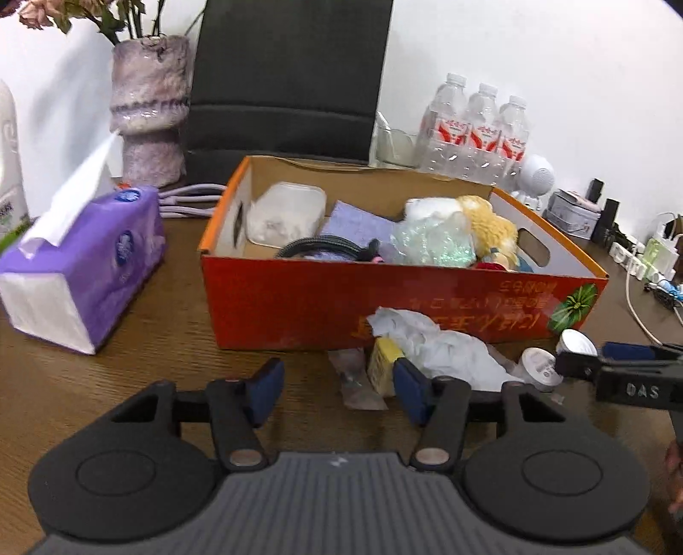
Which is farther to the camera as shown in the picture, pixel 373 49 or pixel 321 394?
pixel 373 49

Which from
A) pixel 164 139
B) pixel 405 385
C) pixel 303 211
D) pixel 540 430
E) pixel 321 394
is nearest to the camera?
pixel 540 430

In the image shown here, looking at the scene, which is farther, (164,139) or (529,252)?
(164,139)

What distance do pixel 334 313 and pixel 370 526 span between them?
0.474ft

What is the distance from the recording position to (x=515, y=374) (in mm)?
198

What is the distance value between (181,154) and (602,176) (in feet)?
2.915

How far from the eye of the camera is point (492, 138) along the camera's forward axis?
0.451 meters

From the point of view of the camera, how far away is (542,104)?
45.6 cm

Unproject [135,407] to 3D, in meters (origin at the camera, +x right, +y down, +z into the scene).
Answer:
(-0.061, 0.036, 0.075)

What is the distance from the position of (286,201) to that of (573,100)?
0.627 m

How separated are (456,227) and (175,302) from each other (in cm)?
23.6

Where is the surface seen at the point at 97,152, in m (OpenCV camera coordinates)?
(-0.185, -0.103, 0.175)

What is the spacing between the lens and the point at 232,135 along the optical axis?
37.3 cm

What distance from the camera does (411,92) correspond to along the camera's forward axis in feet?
1.495

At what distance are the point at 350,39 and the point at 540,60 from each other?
1.300 feet

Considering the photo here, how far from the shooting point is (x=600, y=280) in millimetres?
209

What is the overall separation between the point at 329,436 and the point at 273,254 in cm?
18.2

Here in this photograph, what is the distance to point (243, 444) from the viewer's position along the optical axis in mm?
63

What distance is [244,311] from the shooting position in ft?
0.570

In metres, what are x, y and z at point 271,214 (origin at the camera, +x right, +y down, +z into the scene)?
(-0.066, -0.068, 0.295)

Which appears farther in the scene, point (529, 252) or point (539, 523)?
point (529, 252)

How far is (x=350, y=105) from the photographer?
36.7cm

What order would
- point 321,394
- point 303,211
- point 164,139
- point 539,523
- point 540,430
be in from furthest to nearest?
point 164,139
point 303,211
point 321,394
point 540,430
point 539,523
